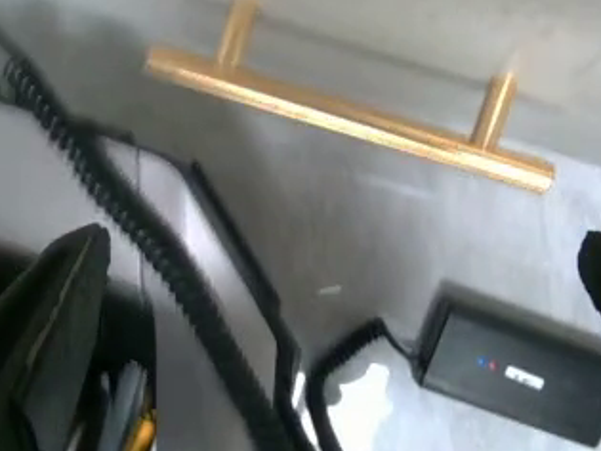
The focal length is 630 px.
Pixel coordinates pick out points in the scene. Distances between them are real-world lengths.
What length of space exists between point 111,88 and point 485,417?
1.751ft

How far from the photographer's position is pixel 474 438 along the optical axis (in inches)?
26.10

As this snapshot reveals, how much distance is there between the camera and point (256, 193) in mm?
671

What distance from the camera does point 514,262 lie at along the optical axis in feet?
2.174

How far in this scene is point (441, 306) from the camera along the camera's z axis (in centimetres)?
65.9

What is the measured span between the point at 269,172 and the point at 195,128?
91mm

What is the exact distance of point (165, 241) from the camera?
39.0 cm

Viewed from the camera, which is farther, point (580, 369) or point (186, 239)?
point (580, 369)

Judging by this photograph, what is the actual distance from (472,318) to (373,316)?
10.4 centimetres

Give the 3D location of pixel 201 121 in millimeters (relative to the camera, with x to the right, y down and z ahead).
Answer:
(-105, -110, 668)

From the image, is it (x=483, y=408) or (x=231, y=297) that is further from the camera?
(x=483, y=408)

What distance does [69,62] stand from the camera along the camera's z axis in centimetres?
67.0

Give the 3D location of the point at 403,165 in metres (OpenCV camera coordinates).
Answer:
(0.109, -0.063, 0.662)

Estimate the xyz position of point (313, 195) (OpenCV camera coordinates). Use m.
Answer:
(0.014, -0.031, 0.668)

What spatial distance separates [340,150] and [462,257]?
17.3 cm

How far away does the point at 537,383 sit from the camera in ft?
2.112

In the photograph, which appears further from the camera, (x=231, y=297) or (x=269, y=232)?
(x=269, y=232)

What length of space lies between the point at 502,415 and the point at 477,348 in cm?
7.9

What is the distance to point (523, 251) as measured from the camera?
661 millimetres

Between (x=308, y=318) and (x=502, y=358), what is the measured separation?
0.688ft

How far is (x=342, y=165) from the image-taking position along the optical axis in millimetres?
664
